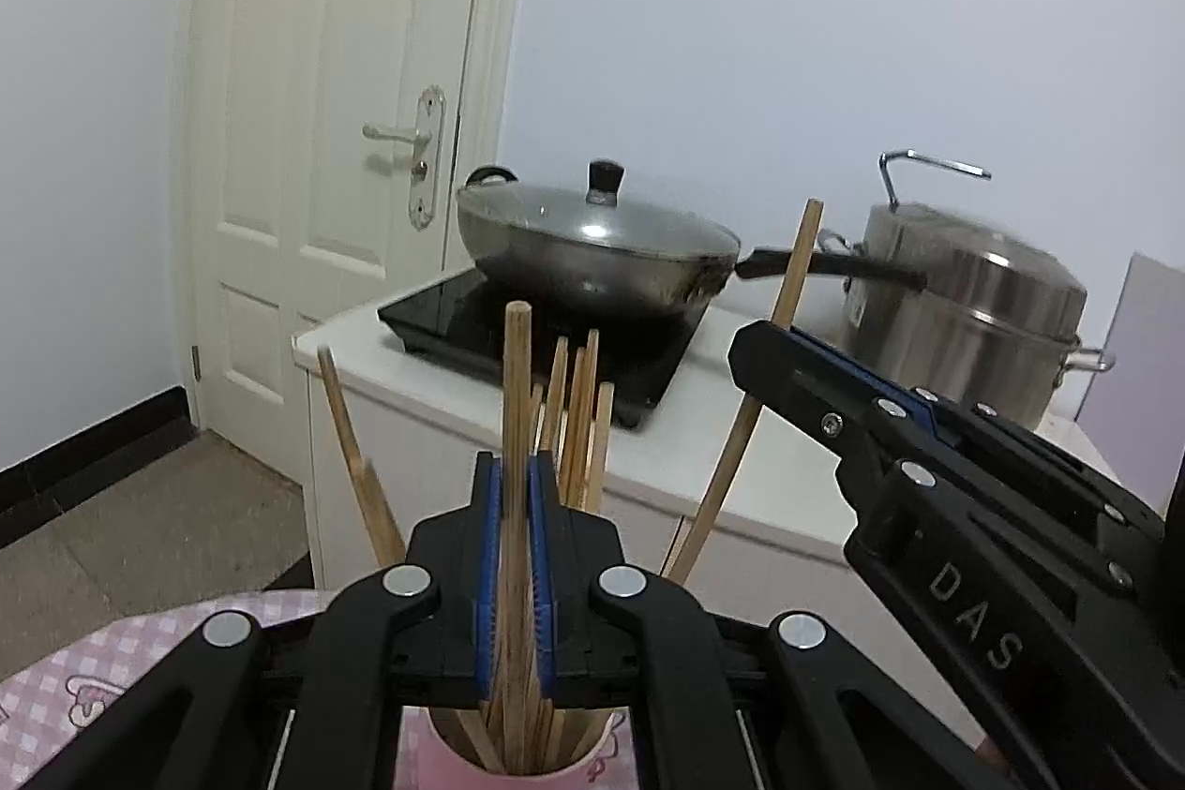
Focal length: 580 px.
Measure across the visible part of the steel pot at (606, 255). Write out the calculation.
True size ~ 29.2 cm
Edge pixels: (457, 195), (729, 276)
Size in pixels = sqrt((729 - 457)**2 + (276 - 195)**2) = 284 px
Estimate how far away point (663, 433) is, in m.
0.491
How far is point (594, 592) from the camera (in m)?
0.076
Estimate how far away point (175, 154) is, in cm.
130.5
